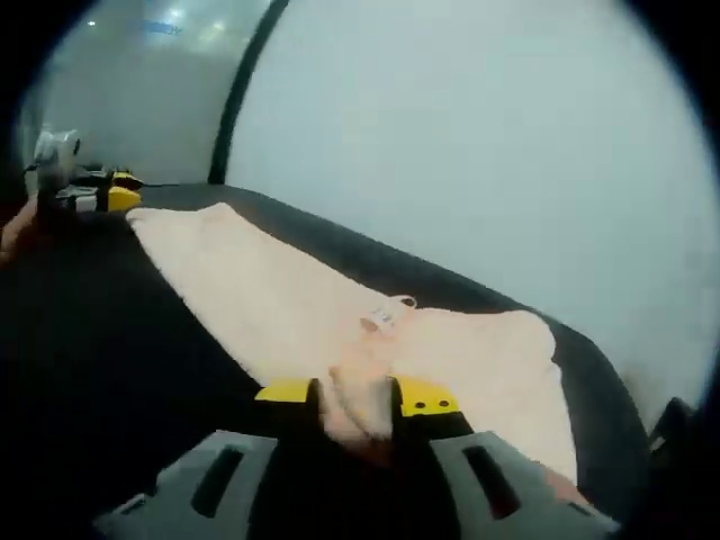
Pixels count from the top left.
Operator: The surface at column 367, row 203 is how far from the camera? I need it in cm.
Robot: The surface at column 367, row 203 sits about 52.8 centimetres away.
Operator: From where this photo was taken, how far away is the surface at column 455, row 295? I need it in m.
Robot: Estimated at 0.334 metres.
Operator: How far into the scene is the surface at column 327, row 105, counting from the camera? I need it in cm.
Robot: Depth: 50.7 centimetres.
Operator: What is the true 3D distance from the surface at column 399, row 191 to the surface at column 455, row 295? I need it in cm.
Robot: Somewhere around 26.1 centimetres.
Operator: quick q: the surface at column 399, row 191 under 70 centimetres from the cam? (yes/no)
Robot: Yes
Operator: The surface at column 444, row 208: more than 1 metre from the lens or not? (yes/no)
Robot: No
